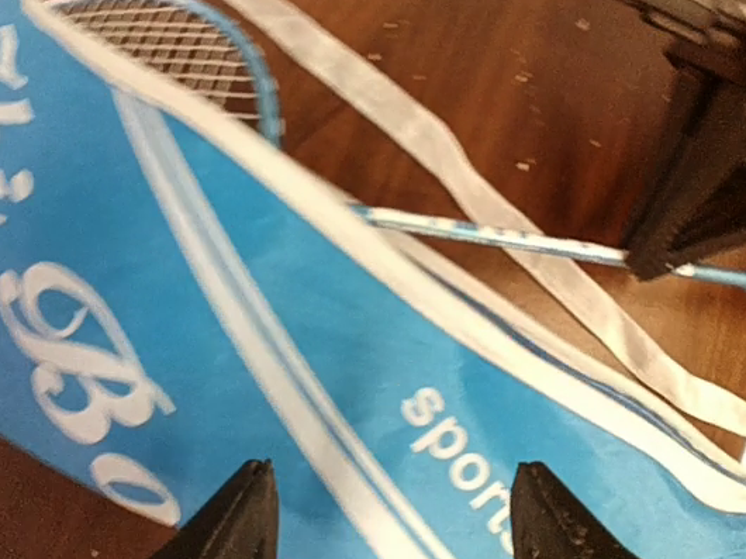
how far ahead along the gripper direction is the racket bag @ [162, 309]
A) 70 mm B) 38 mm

A

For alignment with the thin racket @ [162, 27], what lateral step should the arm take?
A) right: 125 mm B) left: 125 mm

B

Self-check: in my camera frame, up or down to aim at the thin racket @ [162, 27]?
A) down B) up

B

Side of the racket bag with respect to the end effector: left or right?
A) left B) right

A

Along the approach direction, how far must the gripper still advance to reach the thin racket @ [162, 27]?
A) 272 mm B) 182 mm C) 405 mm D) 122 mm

B

